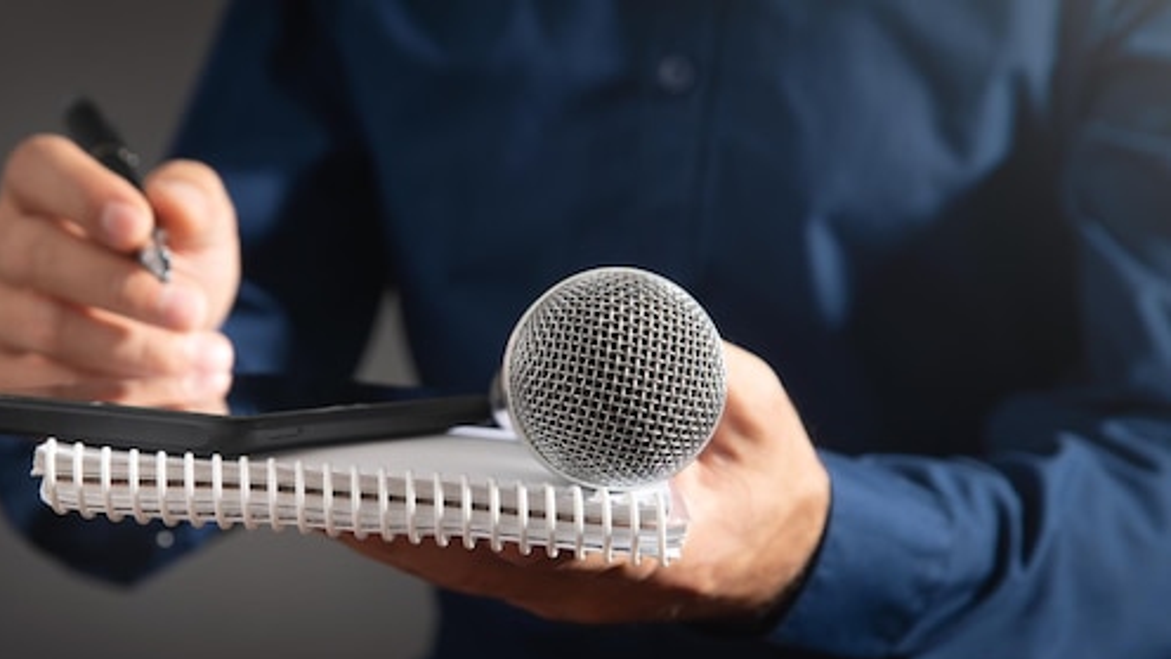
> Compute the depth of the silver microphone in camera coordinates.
I'd estimate 52.8 centimetres.
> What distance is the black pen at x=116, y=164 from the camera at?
70.8 centimetres, roughly.
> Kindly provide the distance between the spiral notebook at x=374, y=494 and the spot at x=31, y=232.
Best guess: 20.8 centimetres.
